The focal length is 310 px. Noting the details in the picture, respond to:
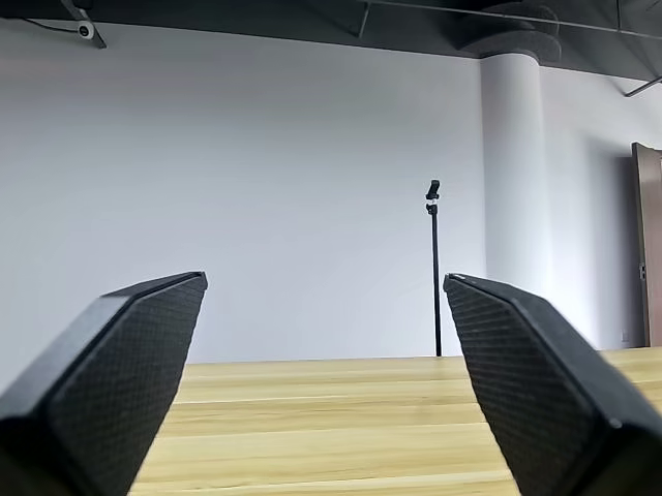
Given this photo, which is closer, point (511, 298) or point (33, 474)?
point (33, 474)

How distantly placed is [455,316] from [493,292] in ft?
0.07

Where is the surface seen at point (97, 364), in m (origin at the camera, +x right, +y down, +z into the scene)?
(-0.042, 0.018, 0.056)

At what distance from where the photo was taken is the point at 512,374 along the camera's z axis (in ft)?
0.22

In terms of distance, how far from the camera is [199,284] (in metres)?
0.10

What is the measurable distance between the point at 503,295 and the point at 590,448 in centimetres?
3.2

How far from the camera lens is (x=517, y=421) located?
66mm

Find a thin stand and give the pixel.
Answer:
(434,269)

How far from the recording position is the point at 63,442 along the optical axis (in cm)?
4.7

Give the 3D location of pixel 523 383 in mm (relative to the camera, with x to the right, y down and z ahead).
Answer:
(39, 24, 64)

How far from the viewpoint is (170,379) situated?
8.0cm

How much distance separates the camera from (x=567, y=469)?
0.05 m

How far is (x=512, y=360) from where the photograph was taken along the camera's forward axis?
0.07m

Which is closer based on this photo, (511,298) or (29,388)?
(29,388)

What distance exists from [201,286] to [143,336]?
3.1cm

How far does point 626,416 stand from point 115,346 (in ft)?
0.28

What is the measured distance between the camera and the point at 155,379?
2.87 inches
